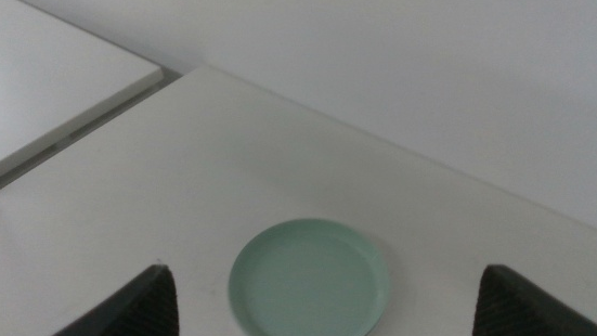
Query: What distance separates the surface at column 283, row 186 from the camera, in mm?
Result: Approximately 706mm.
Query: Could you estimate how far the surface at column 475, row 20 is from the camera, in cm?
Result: Approximately 56.8cm.
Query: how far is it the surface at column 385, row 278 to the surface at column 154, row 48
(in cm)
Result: Approximately 70.1cm.
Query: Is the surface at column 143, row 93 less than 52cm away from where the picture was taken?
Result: No.
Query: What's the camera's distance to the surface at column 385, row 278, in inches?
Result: Approximately 23.0in.
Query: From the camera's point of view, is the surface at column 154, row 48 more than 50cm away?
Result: Yes.
